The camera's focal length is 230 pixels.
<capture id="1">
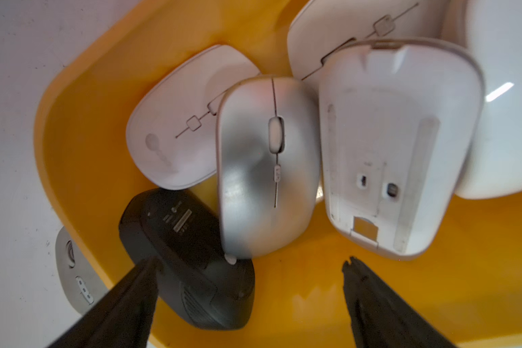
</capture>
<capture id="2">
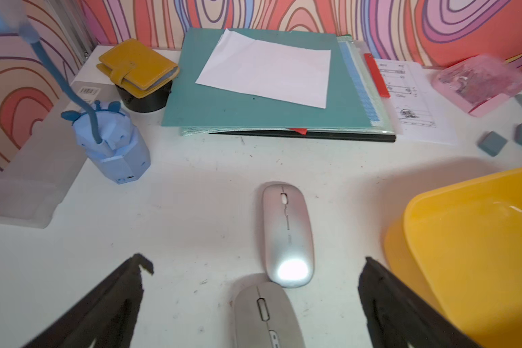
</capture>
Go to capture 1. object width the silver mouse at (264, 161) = 2 inches.
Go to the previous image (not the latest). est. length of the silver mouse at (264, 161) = 4 inches.
